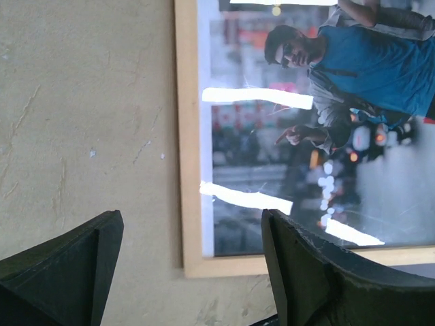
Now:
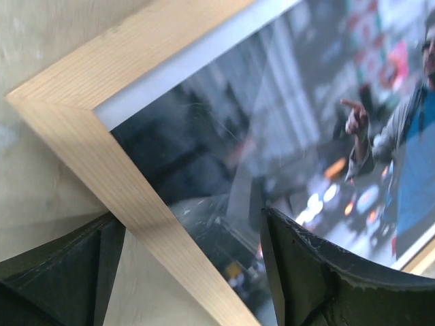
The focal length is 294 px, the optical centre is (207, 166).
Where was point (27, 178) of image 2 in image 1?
out of view
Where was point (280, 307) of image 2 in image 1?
on the gripper
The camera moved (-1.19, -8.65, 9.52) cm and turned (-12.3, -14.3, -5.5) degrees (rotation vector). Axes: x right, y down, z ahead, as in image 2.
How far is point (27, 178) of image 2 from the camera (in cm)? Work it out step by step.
In image 1: out of view, so can't triangulate
Depth ~ 12.5 cm
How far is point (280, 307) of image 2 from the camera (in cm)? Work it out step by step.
In image 1: it moves with the camera, so can't triangulate
Depth ~ 12.0 cm
